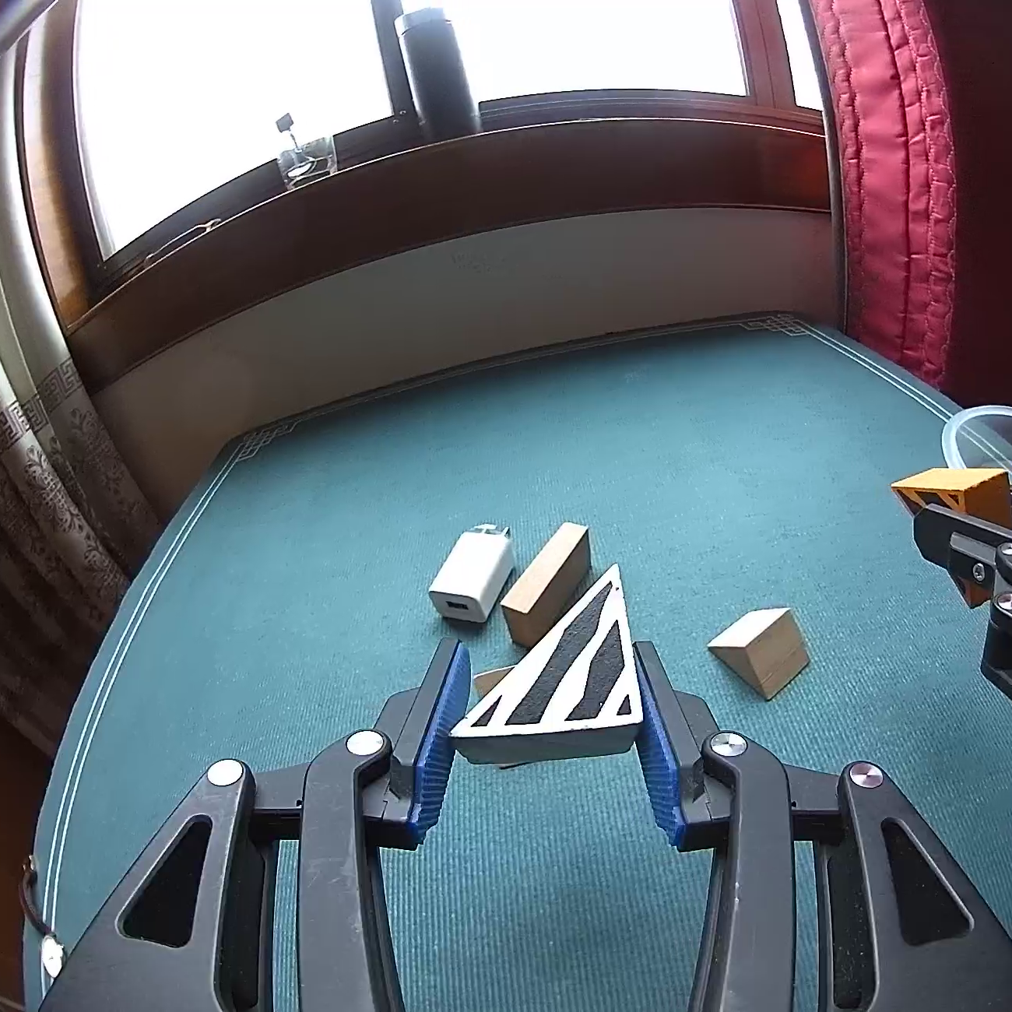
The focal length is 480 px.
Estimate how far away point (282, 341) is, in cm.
47.5
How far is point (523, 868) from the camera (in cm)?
13.8
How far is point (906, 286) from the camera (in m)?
0.33
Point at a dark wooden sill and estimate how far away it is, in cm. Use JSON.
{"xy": [493, 180], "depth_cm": 40.4}
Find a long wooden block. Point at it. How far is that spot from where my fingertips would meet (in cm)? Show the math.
Where the fingertips would meet: at (542, 651), depth ≈ 13.1 cm
Long wooden block: at (532, 606), depth ≈ 20.1 cm
Ahead = object depth - fingertip depth = 20.1 - 13.1 = 7.0 cm
Right of the fingertips ≈ -0.5 cm
Down from the fingertips ≈ -0.1 cm
Straight-line distance = sqrt(ahead^2 + right^2 + down^2) = sqrt(7.0^2 + (-0.5)^2 + (-0.1)^2) = 7.0 cm
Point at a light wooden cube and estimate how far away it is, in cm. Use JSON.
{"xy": [765, 648], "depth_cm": 17.4}
